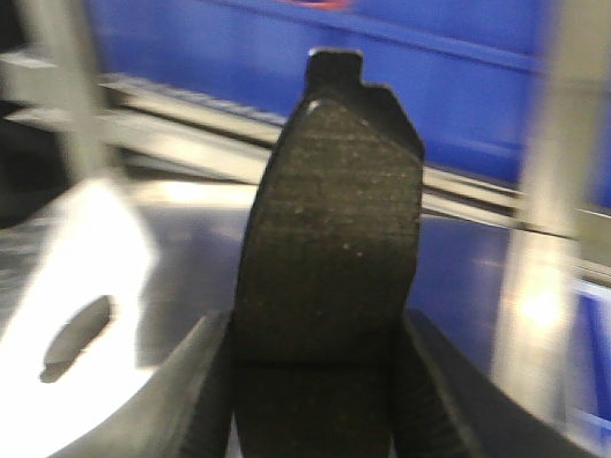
Which object has the greater depth, the spot at pixel (226, 104) or the spot at pixel (354, 297)? the spot at pixel (226, 104)
distance from camera to the spot at pixel (304, 182) in mm? 106 mm
Straight-line distance, the spot at pixel (354, 297) to the spot at pixel (83, 163) in mm? 800 mm
Would you say the spot at pixel (466, 190) is behind the spot at pixel (83, 163), depth-wise, from the camera's view? Reply YES or NO. NO
Measure the straight-line distance from the spot at pixel (491, 112) to the spot at pixel (226, 104). Give it in mm. 373 mm
How far into the scene is the spot at pixel (491, 112), counting from the camera in mm? 708 mm
